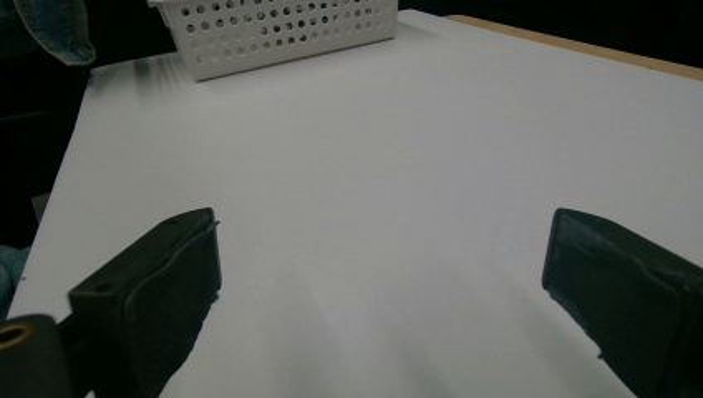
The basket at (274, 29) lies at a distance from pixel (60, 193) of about 27.0cm.
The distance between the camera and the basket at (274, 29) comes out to 40.3cm.
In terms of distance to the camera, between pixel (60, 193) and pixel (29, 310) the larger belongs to pixel (60, 193).
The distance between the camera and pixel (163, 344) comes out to 6.6cm.
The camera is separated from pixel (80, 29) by 38.3cm.
